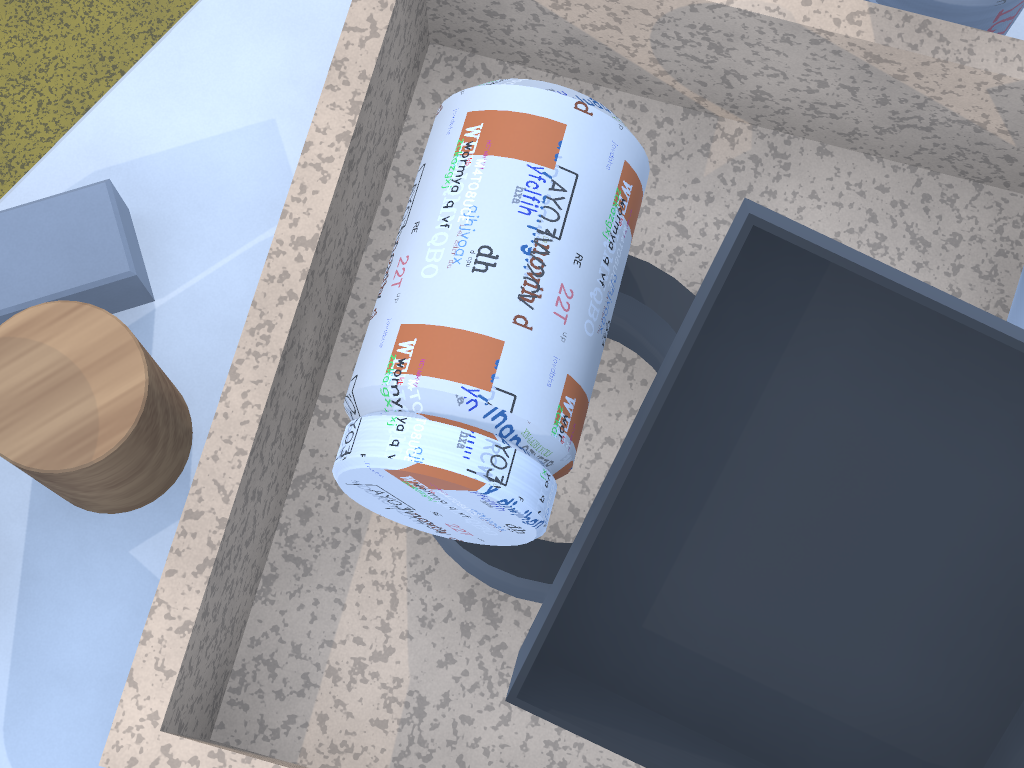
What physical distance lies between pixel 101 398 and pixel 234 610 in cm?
7.3

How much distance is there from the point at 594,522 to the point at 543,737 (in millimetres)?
105

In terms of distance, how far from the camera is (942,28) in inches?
17.68

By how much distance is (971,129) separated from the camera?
1.579 feet

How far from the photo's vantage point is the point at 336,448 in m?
0.490

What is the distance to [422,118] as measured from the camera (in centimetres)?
51.8

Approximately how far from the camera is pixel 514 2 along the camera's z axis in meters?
0.483

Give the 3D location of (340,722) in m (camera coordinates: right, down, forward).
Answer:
(-0.051, 0.101, 0.470)

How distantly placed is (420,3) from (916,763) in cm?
26.9

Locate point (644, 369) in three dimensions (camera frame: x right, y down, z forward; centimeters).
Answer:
(4.2, -0.5, 49.8)

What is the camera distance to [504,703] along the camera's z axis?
18.56 inches

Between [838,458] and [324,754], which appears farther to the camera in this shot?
[324,754]

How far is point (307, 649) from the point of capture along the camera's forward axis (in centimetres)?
47.5

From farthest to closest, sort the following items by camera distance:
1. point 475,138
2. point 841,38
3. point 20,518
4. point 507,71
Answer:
point 507,71, point 20,518, point 841,38, point 475,138

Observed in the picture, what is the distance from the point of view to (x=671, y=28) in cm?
47.2

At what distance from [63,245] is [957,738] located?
0.297m

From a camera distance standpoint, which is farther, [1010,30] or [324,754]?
[1010,30]
